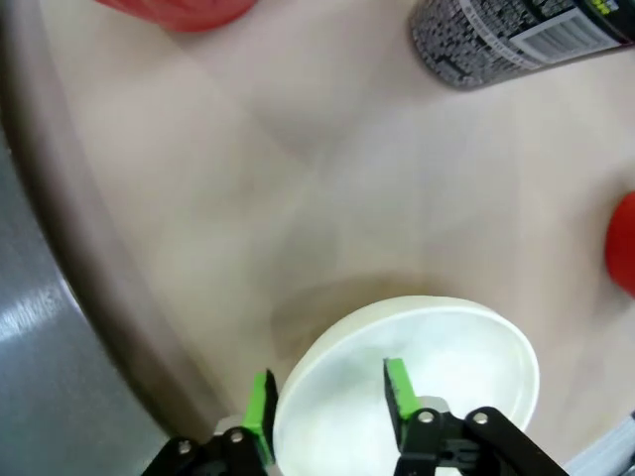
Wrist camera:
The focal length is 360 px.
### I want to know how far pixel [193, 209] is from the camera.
About 14.5 centimetres.

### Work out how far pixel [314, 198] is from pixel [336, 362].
About 6.7 centimetres.

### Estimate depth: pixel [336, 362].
About 13.4 centimetres.

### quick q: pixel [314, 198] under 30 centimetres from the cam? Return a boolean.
True

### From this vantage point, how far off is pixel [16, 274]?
About 14.2 centimetres.

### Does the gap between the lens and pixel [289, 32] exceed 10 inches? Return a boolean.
False

